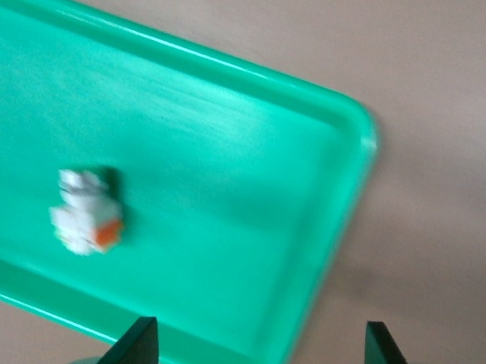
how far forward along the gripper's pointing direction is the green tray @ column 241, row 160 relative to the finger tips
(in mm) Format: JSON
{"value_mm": 104}
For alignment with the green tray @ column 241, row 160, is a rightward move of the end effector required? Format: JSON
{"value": false}
